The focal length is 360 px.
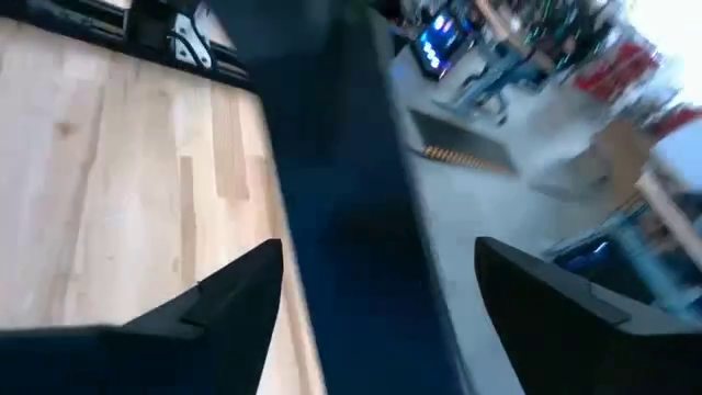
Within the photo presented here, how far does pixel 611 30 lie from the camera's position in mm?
3315

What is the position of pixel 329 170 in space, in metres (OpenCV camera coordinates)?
(-0.007, -0.009, 0.129)

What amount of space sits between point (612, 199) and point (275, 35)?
12.798ft

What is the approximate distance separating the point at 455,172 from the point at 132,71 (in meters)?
2.354

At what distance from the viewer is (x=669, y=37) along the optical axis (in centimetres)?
328.9

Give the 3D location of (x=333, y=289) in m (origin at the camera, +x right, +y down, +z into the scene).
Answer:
(-0.005, 0.035, 0.135)

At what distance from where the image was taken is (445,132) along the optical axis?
2.897 meters

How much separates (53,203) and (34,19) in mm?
262

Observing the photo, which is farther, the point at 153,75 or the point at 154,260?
the point at 153,75

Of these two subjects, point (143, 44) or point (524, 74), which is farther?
point (524, 74)

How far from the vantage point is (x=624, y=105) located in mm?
3549

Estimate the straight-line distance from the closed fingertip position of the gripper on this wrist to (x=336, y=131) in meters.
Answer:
0.047

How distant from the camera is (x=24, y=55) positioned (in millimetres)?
416

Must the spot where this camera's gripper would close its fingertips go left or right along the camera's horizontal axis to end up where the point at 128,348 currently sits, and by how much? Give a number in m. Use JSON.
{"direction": "left", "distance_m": 0.036}

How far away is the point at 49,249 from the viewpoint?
32.4cm

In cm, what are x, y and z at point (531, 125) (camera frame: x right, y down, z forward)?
(203.2, -78.8, 389.8)

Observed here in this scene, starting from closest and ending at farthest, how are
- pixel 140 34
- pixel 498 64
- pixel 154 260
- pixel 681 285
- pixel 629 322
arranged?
pixel 629 322
pixel 154 260
pixel 140 34
pixel 681 285
pixel 498 64

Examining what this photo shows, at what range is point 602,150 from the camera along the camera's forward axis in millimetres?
3355

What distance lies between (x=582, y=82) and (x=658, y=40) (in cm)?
66.3

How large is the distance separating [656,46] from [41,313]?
4.686 metres

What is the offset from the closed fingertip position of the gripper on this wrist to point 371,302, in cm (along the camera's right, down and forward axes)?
(-0.2, 2.0, 2.1)

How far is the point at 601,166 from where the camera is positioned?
133.77 inches

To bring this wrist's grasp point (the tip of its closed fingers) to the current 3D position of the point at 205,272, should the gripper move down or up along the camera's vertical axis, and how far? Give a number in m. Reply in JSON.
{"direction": "down", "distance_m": 0.066}

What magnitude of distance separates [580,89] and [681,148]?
1353 mm

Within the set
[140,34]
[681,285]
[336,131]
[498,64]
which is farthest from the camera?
[498,64]

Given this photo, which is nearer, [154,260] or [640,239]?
[154,260]

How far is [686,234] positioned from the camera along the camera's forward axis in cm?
212.8
